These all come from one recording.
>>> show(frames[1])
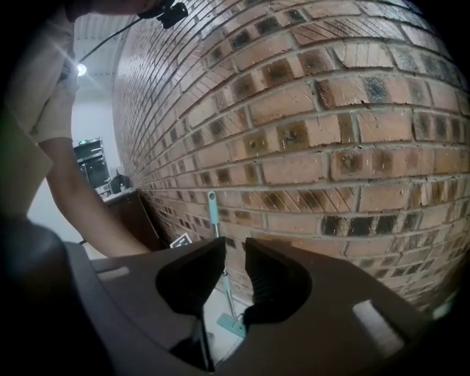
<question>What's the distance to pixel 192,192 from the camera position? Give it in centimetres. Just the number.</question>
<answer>40.1</answer>
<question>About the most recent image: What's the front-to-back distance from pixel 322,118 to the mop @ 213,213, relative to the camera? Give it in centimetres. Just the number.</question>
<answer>24.1</answer>
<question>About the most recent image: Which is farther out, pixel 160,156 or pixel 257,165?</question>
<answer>pixel 160,156</answer>
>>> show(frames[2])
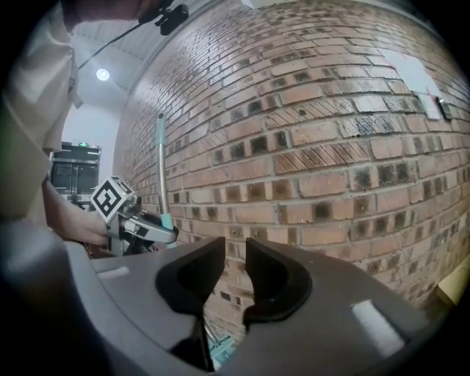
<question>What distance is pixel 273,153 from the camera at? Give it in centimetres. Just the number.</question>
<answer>26.8</answer>
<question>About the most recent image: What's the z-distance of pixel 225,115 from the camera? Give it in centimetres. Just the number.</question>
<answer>34.0</answer>
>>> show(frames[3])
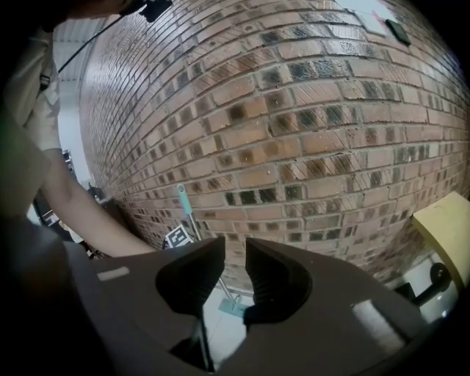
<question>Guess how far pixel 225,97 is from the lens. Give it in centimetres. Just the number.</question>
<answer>24.6</answer>
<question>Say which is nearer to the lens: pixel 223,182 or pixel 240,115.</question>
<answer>pixel 240,115</answer>
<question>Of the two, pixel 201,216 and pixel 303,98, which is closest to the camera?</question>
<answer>pixel 303,98</answer>
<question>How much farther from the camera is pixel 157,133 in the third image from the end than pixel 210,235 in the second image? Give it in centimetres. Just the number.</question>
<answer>6.3</answer>
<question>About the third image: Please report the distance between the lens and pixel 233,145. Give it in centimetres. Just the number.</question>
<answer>29.2</answer>
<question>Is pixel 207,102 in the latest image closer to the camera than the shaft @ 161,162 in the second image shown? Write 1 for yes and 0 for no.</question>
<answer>0</answer>
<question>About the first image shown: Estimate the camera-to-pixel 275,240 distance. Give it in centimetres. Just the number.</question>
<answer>26.3</answer>
